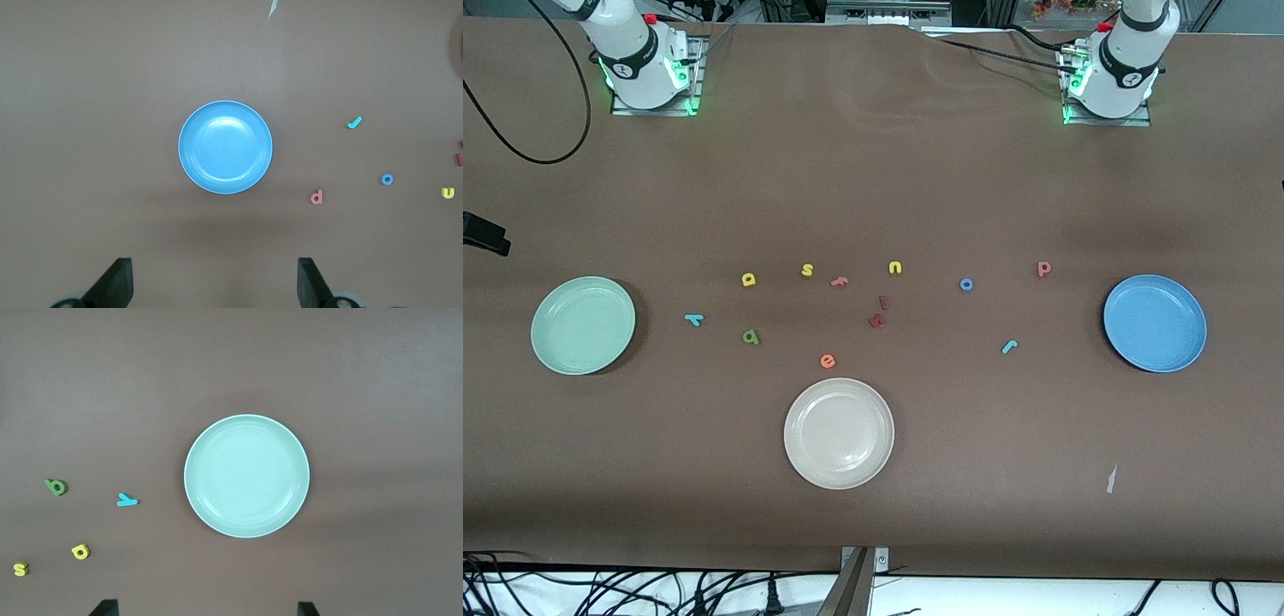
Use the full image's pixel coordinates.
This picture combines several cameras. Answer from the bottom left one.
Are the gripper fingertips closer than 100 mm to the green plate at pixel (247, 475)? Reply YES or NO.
NO
